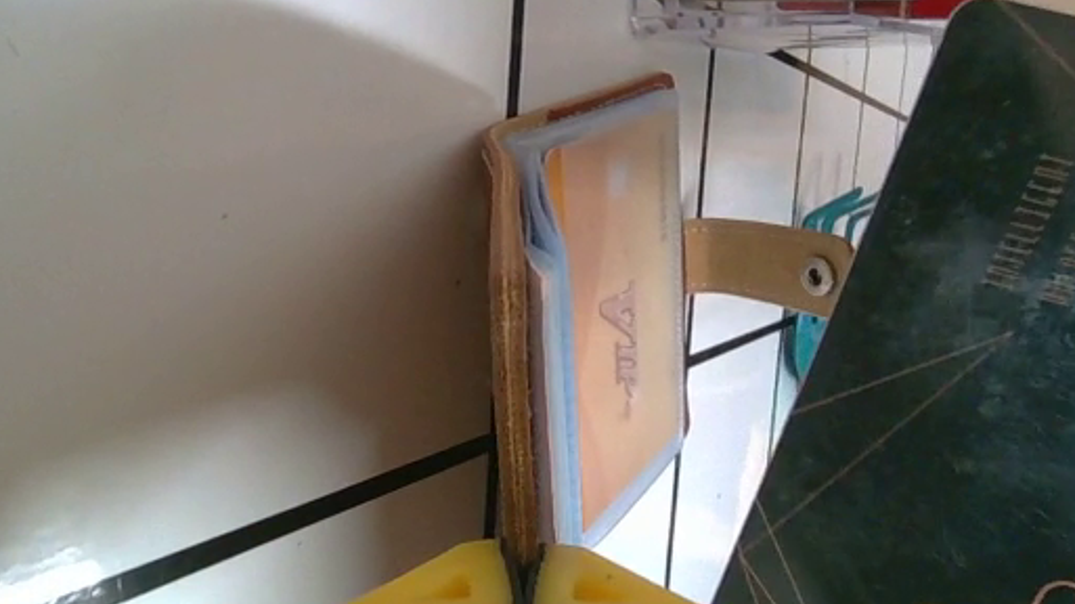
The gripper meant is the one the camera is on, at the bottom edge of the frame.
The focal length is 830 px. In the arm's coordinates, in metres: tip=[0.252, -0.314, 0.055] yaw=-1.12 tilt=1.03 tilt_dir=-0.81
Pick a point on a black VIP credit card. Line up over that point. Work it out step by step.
Black VIP credit card: pixel (977, 389)
Going straight down, the gripper lands at: (252, 495)
Error right in the image ≈ 0.031 m
Error up in the image ≈ 0.023 m
Image right, in the arm's axes = (cos(yaw), sin(yaw)) = (cos(-1.12), sin(-1.12)) = (0.436, -0.900)
Image up, in the arm's axes = (-sin(yaw), cos(yaw)) = (0.900, 0.436)
Move = error right × image right + error up × image up = 0.031 × (0.436, -0.900) + 0.023 × (0.900, 0.436) = (0.034, -0.018) m
New position = tip + move = (0.252, -0.314) + (0.034, -0.018) = (0.286, -0.332) m
Length of the move = √(0.034² + (-0.018)²) = 0.038 m
Already lined up (within 0.02 m)? 0.038 ≥ 0.02, so no
